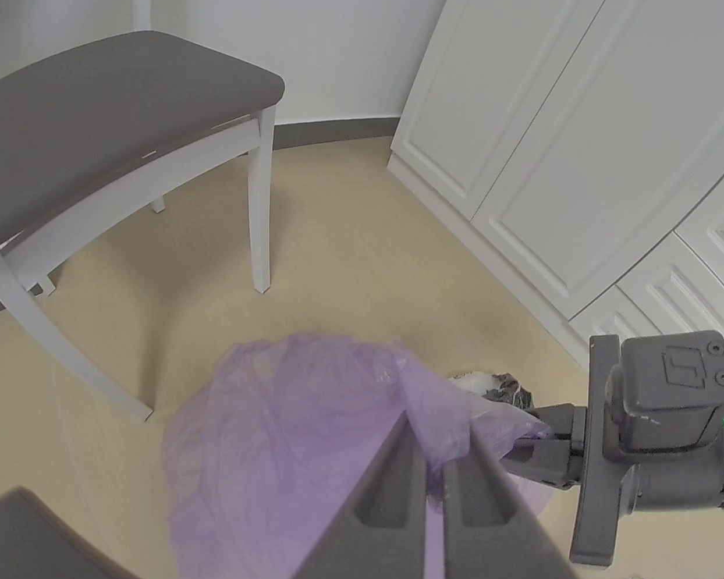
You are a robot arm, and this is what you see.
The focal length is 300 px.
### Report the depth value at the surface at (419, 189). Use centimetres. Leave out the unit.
95.0

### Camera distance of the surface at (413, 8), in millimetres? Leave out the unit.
731

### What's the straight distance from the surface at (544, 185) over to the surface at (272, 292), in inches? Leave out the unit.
26.5

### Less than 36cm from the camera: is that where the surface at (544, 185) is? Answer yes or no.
no

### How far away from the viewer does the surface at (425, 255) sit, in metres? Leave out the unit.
0.833

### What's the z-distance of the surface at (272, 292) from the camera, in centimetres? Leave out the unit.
66.1

